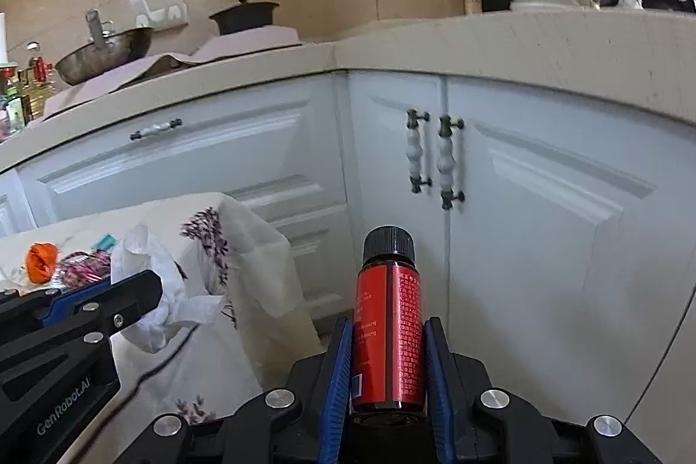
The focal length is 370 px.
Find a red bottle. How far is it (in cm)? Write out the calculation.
Location: (388, 294)
Endpoints: (353, 320), (423, 319)
Size in pixels = √((423 − 353)² + (320 − 319)²) = 70 px
Real size ≈ 2.2 cm
Distance from the camera = focal length × real size / size in pixels = 370 × 2.2 / 70 = 11.6 cm
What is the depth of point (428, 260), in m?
0.611
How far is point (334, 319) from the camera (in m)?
1.018
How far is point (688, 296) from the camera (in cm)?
19.5
